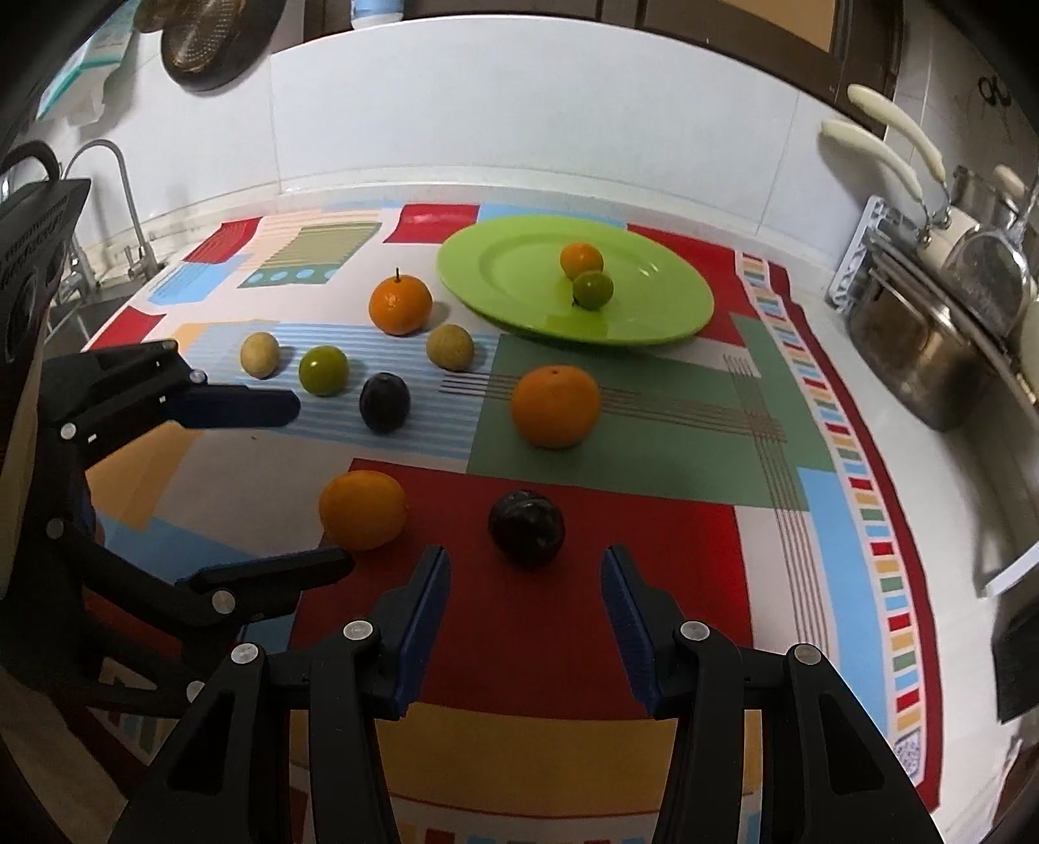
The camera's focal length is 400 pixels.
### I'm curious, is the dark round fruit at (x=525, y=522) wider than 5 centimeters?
No.

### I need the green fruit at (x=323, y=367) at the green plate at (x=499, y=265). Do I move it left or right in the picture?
Right.

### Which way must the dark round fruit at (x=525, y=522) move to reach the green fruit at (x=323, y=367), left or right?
Left.

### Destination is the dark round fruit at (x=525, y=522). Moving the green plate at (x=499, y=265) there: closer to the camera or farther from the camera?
Closer.

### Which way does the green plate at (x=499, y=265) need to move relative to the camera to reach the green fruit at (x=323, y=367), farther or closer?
Closer.

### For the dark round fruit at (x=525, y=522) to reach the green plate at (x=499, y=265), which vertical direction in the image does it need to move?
Up.

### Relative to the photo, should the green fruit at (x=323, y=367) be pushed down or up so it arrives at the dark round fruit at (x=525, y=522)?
Down.

